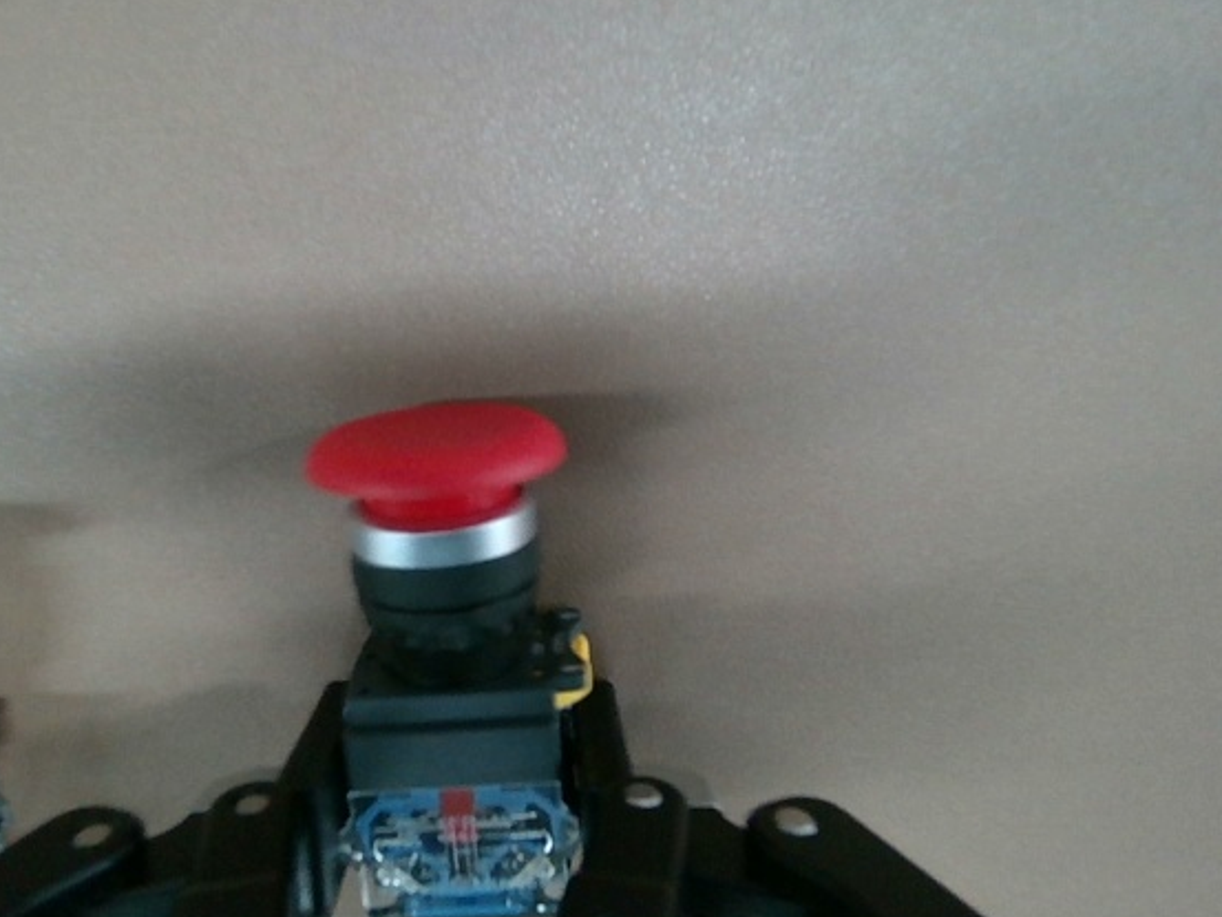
The red button seen at x=427, y=467 lands on which side, right or left, if the image is flipped top-to-bottom?
Answer: left
If you had to point to where the red button seen at x=427, y=467 isn't, would you point left or right of centre?
Answer: right
